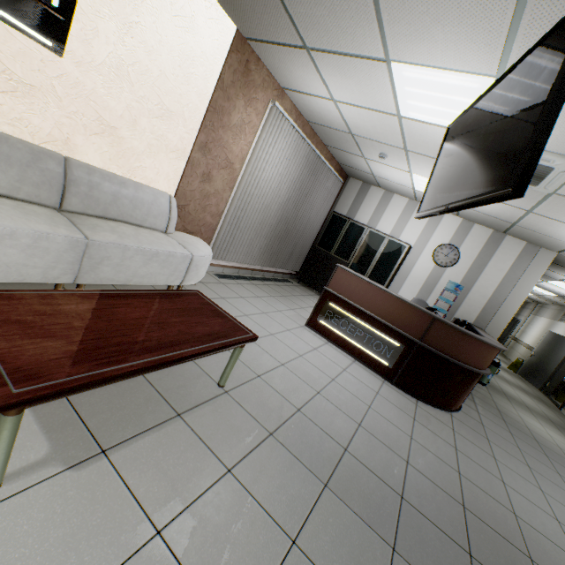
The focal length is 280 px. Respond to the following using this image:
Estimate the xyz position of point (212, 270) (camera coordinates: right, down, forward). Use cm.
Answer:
(-133, -23, 536)

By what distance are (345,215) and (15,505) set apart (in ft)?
26.2

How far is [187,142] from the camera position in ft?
12.2

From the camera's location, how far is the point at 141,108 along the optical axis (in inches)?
123

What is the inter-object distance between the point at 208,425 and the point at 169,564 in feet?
2.60

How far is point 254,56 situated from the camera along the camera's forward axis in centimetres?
389

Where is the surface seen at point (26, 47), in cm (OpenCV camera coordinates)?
(-205, -188, 226)

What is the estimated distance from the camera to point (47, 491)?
1235 mm

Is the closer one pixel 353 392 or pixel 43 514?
pixel 43 514

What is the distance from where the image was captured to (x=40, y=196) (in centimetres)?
255

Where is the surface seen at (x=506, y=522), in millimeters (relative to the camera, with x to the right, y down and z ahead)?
(1953, 2091, 2465)

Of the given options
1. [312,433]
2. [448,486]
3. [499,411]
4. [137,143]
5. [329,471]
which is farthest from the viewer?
[499,411]

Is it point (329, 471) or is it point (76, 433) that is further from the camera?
point (329, 471)

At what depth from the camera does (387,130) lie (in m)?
4.20

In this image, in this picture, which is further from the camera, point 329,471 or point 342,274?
point 342,274

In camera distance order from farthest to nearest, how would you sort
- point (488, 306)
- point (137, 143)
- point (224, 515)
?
1. point (488, 306)
2. point (137, 143)
3. point (224, 515)

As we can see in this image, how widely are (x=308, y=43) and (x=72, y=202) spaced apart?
118 inches

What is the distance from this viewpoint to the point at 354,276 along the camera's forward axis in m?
4.49

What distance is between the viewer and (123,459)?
1.50m

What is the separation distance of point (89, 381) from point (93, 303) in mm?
693

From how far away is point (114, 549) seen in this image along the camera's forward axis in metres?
1.16

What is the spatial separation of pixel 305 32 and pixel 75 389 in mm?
3704

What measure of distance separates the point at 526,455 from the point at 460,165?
177 inches
